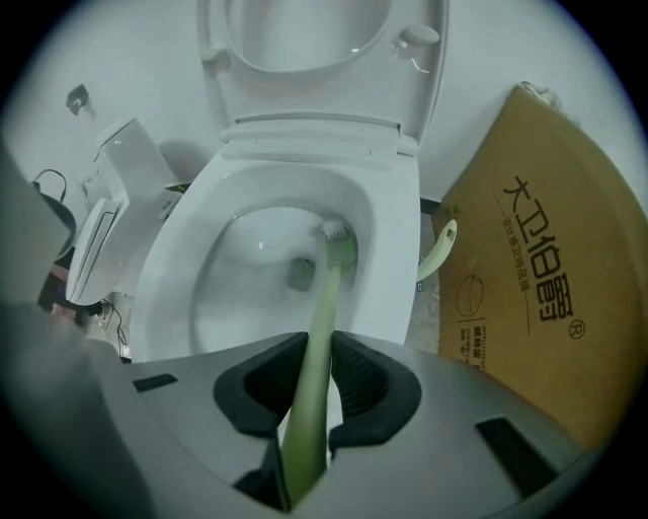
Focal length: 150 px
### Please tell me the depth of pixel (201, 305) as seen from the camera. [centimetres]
About 23.1 cm

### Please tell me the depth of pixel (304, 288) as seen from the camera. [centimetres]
About 39.4 cm

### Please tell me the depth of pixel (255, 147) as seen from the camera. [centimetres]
About 21.3 cm

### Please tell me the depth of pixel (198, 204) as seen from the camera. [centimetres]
About 19.9 cm

